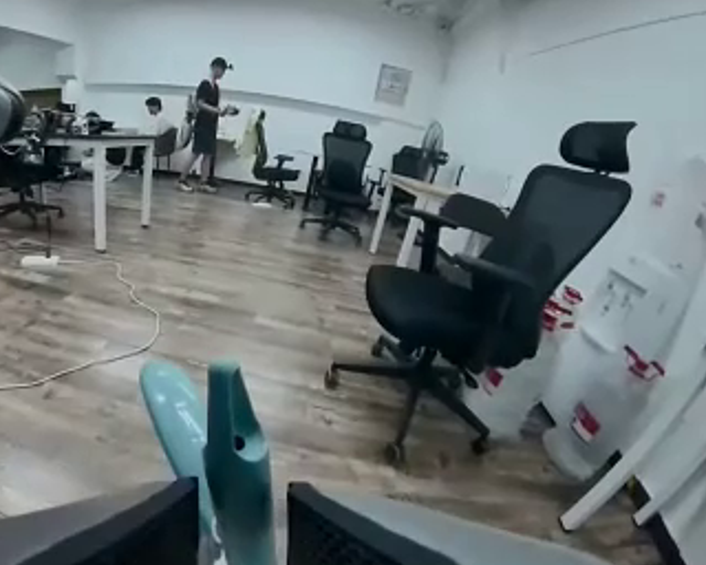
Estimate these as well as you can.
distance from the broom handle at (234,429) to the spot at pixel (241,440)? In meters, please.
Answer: 0.005 m
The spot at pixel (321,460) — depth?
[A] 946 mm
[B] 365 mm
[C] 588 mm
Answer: A
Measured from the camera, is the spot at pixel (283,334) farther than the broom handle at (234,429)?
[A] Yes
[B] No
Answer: A
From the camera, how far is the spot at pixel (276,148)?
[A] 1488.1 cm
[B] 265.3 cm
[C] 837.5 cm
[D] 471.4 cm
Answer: D
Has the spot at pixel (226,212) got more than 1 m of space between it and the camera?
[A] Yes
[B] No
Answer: A
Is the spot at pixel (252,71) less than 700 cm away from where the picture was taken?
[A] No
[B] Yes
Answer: B
